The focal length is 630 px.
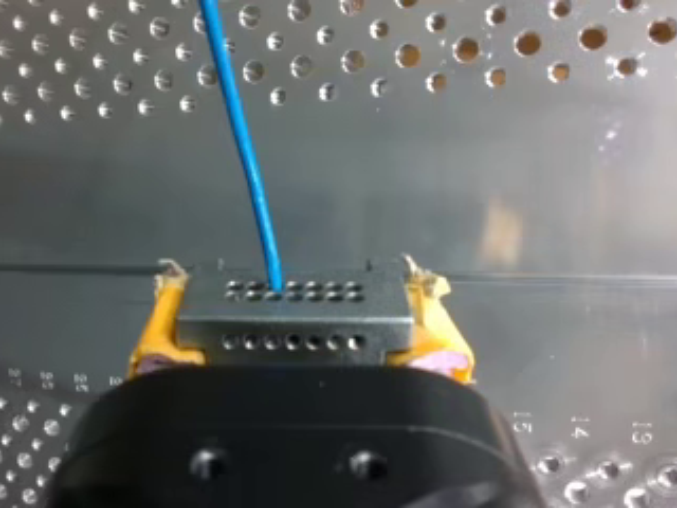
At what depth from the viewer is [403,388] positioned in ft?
0.276

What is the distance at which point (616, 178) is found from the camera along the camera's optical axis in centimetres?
22.0

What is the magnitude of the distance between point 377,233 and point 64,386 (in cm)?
17.4

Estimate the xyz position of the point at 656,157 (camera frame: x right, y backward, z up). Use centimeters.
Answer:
(10.3, -21.6, 3.1)

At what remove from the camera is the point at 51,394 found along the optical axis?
0.304m

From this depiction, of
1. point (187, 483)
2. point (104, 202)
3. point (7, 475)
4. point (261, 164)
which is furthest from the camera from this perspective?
point (7, 475)

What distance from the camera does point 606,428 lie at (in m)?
0.235

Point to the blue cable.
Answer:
[242, 138]

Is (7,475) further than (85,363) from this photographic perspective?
Yes

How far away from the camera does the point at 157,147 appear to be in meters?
0.264

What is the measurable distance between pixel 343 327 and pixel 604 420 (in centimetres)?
15.9

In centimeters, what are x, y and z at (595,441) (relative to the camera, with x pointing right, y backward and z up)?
(9.3, -23.7, -6.8)

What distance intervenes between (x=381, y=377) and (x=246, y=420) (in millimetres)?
19

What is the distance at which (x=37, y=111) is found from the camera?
27.8 centimetres

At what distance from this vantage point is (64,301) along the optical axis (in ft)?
0.958

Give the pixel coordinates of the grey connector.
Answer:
[290, 318]

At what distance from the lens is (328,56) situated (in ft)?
0.783

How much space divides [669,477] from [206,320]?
7.70 inches

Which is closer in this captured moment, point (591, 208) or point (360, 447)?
point (360, 447)
